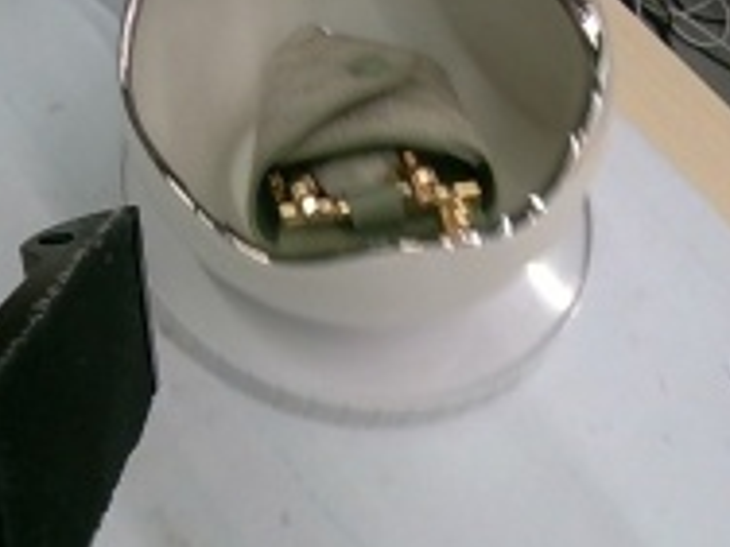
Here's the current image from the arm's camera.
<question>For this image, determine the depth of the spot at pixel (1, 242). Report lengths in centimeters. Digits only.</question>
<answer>26.7</answer>
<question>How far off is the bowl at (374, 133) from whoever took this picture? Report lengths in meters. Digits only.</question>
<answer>0.201</answer>
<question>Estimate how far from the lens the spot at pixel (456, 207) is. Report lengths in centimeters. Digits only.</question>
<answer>19.7</answer>
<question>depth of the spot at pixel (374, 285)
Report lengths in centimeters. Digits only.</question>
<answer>20.4</answer>
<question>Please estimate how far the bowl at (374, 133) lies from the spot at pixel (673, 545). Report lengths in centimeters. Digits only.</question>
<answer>16.8</answer>
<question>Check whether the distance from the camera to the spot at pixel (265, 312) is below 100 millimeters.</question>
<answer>no</answer>
